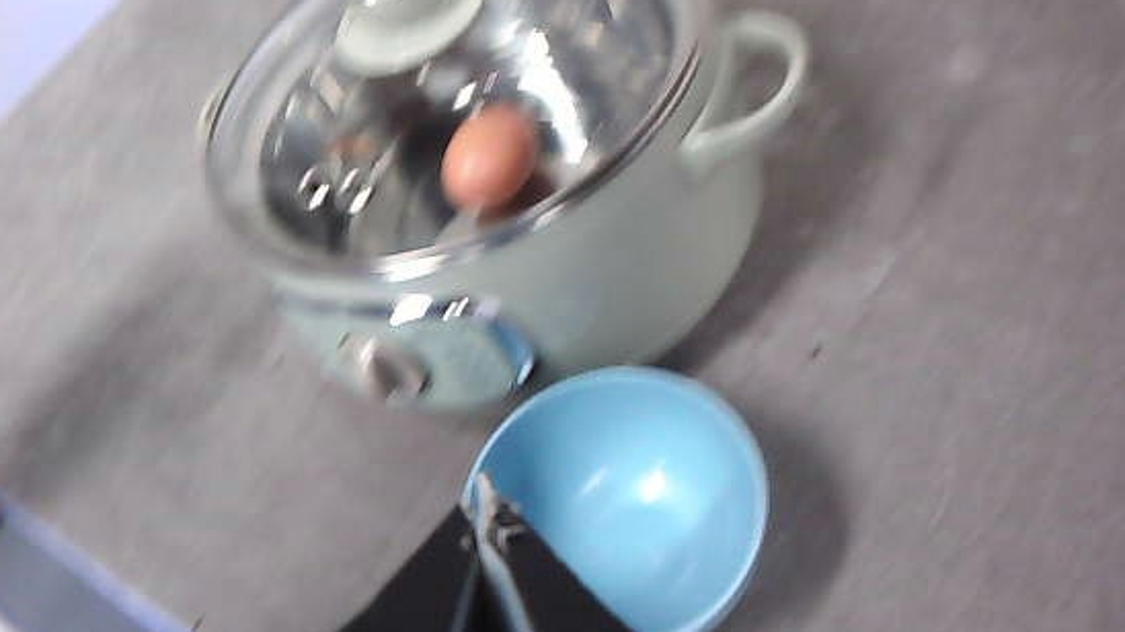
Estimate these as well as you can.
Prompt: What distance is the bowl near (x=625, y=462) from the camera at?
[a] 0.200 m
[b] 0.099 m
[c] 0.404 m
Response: [c]

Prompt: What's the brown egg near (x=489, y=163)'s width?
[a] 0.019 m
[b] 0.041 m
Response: [b]

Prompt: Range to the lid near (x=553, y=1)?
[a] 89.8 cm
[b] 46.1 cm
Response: [b]

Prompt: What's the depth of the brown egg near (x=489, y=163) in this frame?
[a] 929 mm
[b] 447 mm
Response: [b]

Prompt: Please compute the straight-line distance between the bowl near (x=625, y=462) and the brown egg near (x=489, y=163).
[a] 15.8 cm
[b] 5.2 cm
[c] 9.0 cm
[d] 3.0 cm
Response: [a]

